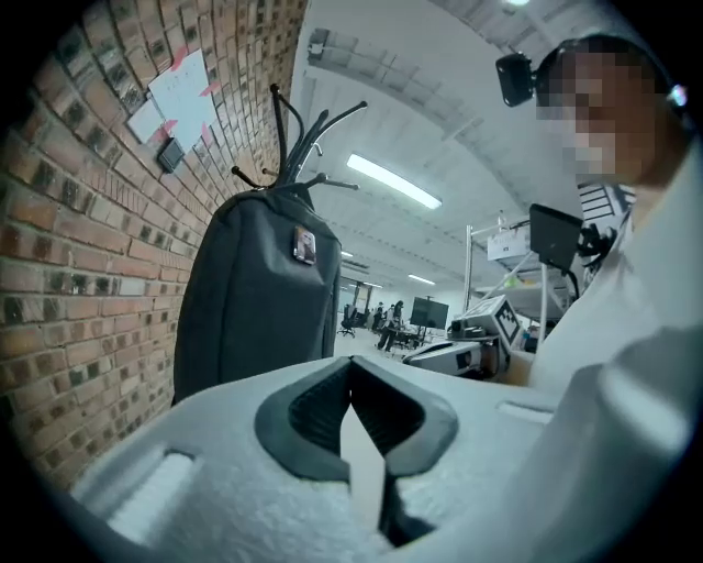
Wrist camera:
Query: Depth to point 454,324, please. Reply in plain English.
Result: Roughly 0.8ft.
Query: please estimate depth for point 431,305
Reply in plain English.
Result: Roughly 13.0ft.
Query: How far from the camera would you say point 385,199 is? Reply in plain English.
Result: It's 8.4ft away.
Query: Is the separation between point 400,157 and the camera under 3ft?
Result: No
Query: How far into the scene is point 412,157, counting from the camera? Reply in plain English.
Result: Maybe 5.3ft.
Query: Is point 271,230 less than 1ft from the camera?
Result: Yes
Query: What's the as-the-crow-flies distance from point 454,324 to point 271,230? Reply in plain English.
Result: Looks like 1.1ft.
